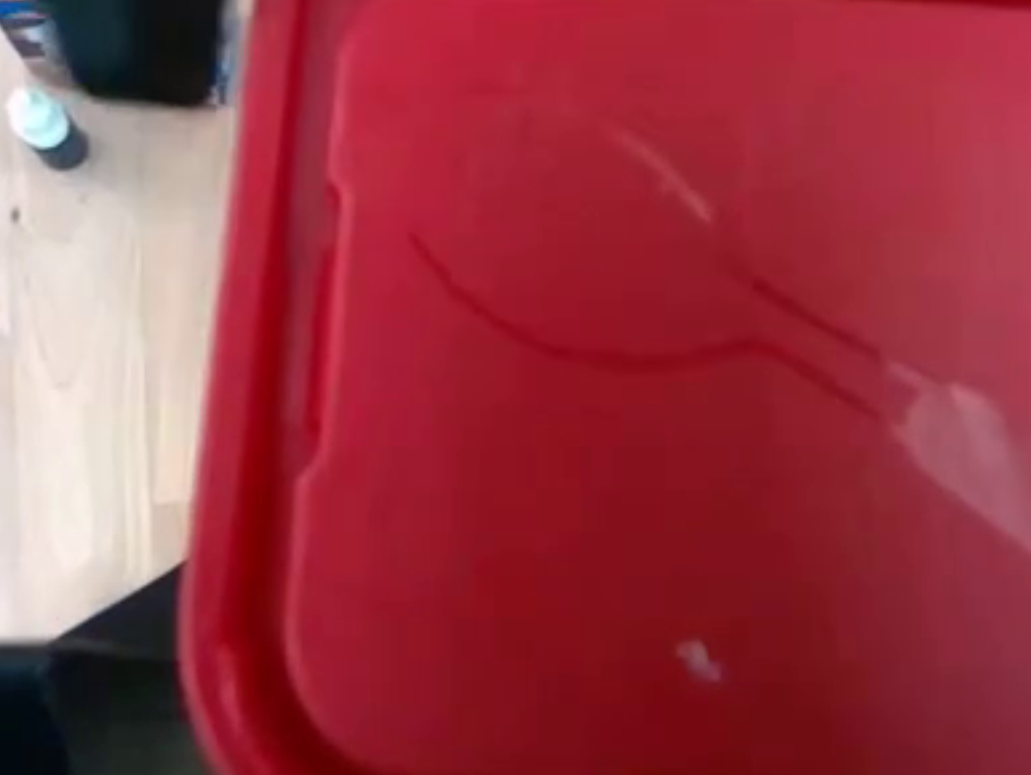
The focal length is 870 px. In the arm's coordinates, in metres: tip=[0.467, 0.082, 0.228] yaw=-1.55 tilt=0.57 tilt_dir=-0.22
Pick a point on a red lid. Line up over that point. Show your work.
Red lid: at (762, 356)
Going straight down, the gripper lands at: (574, 475)
Gap right in the picture ≈ -0.004 m
Gap up in the picture ≈ 0.005 m
Picture right, in the arm's axes = (cos(yaw), sin(yaw)) = (cos(-1.55), sin(-1.55)) = (0.021, -1.000)
Picture up, in the arm's axes = (-sin(yaw), cos(yaw)) = (1.000, 0.021)
Move = gap right × picture right + gap up × picture up = -0.004 × (0.021, -1.000) + 0.005 × (1.000, 0.021) = (0.005, 0.004) m
Target = tip + move = (0.467, 0.082) + (0.005, 0.004) = (0.472, 0.086) m
Length of the move = √(0.005² + 0.004²) = 0.006 m
Lined up before moving (within 0.02 m)? 0.006 < 0.02, so yes
